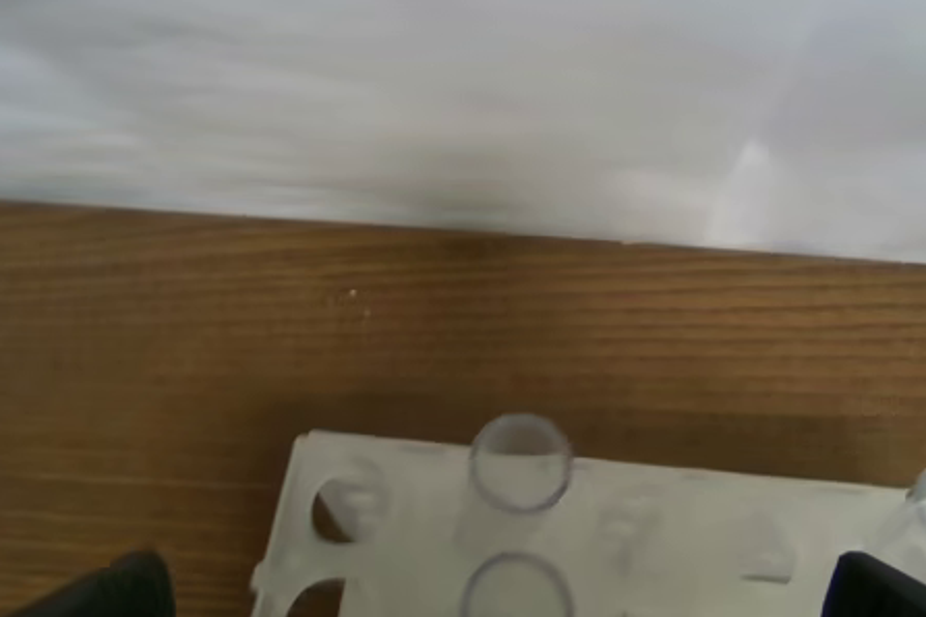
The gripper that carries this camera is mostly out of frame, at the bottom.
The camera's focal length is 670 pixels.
the white perforated plastic rack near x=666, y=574 lateral side relative to the gripper ... Right.
range to the white perforated plastic rack ... 5.5 inches.
fingers to the test tube near x=500, y=522 forward along the approach axis ... 1.6 inches.
